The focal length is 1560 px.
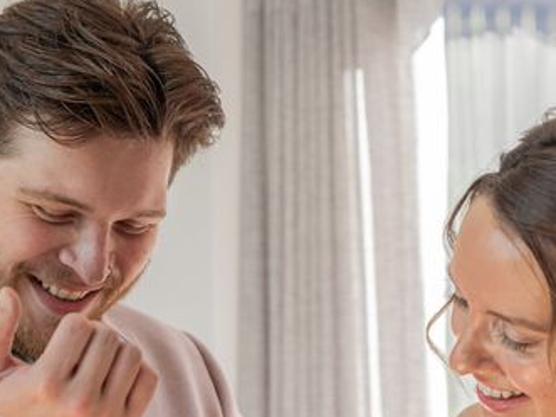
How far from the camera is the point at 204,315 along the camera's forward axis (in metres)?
3.71

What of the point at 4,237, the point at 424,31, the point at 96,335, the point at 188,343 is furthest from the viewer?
the point at 424,31

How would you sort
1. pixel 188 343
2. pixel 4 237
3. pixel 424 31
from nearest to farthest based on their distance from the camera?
1. pixel 4 237
2. pixel 188 343
3. pixel 424 31

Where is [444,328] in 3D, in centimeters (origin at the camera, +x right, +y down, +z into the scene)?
(38, 27, 357)

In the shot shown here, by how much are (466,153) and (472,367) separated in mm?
1850

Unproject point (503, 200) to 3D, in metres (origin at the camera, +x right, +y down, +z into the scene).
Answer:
(0.25, -0.01, 1.75)

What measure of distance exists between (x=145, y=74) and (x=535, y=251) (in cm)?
47

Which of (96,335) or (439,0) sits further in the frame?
(439,0)

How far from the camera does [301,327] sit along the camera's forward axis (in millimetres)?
3644

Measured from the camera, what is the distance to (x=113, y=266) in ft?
5.74

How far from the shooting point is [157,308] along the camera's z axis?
12.5 ft

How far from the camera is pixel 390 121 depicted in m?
3.55

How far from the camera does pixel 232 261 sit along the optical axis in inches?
148

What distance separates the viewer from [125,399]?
4.56 feet

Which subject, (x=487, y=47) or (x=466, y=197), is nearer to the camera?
(x=466, y=197)

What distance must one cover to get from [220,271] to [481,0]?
2.86 ft

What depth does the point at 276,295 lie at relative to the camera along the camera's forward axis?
3692 millimetres

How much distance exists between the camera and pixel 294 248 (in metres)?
3.67

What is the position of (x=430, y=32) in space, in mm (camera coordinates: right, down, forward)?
(339, -390, 3490)

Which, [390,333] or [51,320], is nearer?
[51,320]

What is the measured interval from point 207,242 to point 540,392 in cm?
206

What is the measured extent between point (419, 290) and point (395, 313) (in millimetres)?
79

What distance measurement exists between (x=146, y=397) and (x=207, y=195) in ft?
7.61
